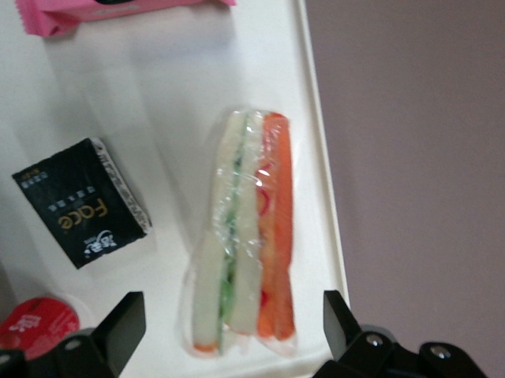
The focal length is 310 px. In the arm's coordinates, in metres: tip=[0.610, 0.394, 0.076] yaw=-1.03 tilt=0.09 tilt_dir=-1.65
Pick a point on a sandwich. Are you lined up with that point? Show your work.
Sandwich: at (245, 236)
Going straight down, the gripper lands at: (236, 274)
Error right in the picture ≈ 0.006 m
Error up in the picture ≈ 0.022 m
Picture right, in the arm's axes = (cos(yaw), sin(yaw)) = (cos(-1.03), sin(-1.03)) = (0.515, -0.857)
Picture up, in the arm's axes = (-sin(yaw), cos(yaw)) = (0.857, 0.515)
Move = error right × picture right + error up × picture up = 0.006 × (0.515, -0.857) + 0.022 × (0.857, 0.515) = (0.022, 0.006) m
New position = tip + move = (0.610, 0.394) + (0.022, 0.006) = (0.632, 0.400) m
Distance to move = √(0.022² + 0.006²) = 0.023 m
Lined up (within 0.02 m)? 0.023 ≥ 0.02, so no
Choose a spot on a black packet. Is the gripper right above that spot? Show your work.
Black packet: at (82, 201)
Going straight down, the gripper lands at: (236, 274)
Error right in the picture ≈ -0.095 m
Error up in the picture ≈ 0.042 m
Picture right, in the arm's axes = (cos(yaw), sin(yaw)) = (cos(-1.03), sin(-1.03)) = (0.515, -0.857)
Picture up, in the arm's axes = (-sin(yaw), cos(yaw)) = (0.857, 0.515)
Move = error right × picture right + error up × picture up = -0.095 × (0.515, -0.857) + 0.042 × (0.857, 0.515) = (-0.013, 0.103) m
New position = tip + move = (0.610, 0.394) + (-0.013, 0.103) = (0.597, 0.497) m
Distance to move = √((-0.013)² + 0.103²) = 0.104 m
Lined up (within 0.02 m)? 0.104 ≥ 0.02, so no
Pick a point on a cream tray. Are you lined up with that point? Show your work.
Cream tray: at (181, 118)
Going straight down, the gripper lands at: (236, 274)
Error right in the picture ≈ -0.035 m
Error up in the picture ≈ 0.092 m
Picture right, in the arm's axes = (cos(yaw), sin(yaw)) = (cos(-1.03), sin(-1.03)) = (0.515, -0.857)
Picture up, in the arm's axes = (-sin(yaw), cos(yaw)) = (0.857, 0.515)
Move = error right × picture right + error up × picture up = -0.035 × (0.515, -0.857) + 0.092 × (0.857, 0.515) = (0.061, 0.077) m
New position = tip + move = (0.610, 0.394) + (0.061, 0.077) = (0.671, 0.471) m
Distance to move = √(0.061² + 0.077²) = 0.098 m
Lined up (within 0.02 m)? 0.098 ≥ 0.02, so no
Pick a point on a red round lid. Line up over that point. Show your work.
Red round lid: at (35, 323)
Going straight down, the gripper lands at: (236, 274)
Error right in the picture ≈ -0.137 m
Error up in the picture ≈ -0.042 m
Picture right, in the arm's axes = (cos(yaw), sin(yaw)) = (cos(-1.03), sin(-1.03)) = (0.515, -0.857)
Picture up, in the arm's axes = (-sin(yaw), cos(yaw)) = (0.857, 0.515)
Move = error right × picture right + error up × picture up = -0.137 × (0.515, -0.857) + (-0.042) × (0.857, 0.515) = (-0.107, 0.096) m
New position = tip + move = (0.610, 0.394) + (-0.107, 0.096) = (0.503, 0.490) m
Distance to move = √((-0.107)² + 0.096²) = 0.144 m
Lined up to begin with (within 0.02 m)? 0.144 ≥ 0.02, so no
